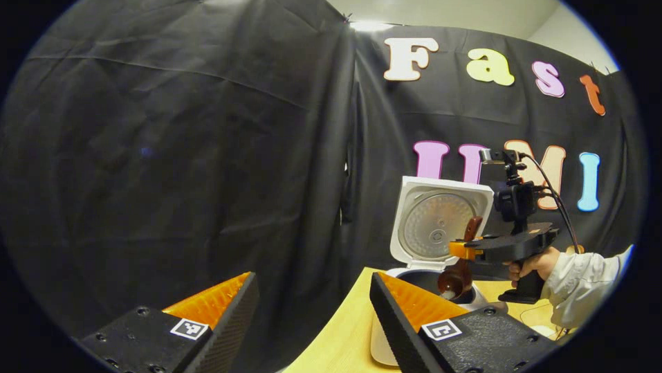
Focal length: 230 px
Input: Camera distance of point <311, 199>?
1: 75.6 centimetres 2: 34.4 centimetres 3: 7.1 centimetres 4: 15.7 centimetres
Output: 1
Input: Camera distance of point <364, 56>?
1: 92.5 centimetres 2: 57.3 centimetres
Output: 1
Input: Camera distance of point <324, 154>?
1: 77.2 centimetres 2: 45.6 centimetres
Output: 1
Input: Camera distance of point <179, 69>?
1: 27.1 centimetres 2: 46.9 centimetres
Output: 1
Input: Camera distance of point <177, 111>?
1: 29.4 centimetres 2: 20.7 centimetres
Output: 1
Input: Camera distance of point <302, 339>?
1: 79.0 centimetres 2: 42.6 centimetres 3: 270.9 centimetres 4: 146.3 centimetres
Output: 1
